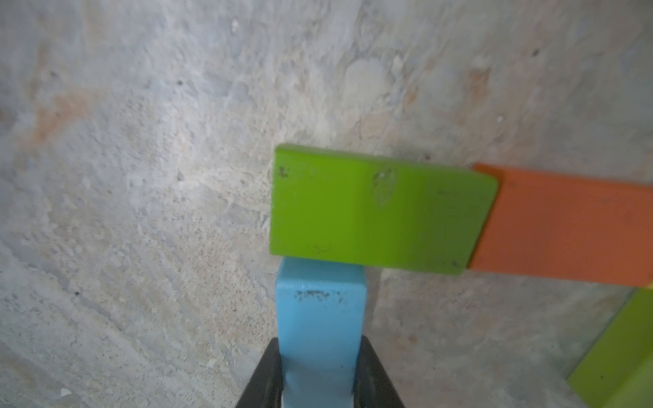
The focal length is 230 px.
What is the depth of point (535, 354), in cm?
11.4
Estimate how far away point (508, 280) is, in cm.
9.7
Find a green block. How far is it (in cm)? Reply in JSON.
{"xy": [364, 210], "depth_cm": 6.4}
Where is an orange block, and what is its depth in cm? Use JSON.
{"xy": [568, 227], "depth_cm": 6.7}
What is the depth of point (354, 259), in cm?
7.0
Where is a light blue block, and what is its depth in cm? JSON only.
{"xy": [320, 288], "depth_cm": 7.2}
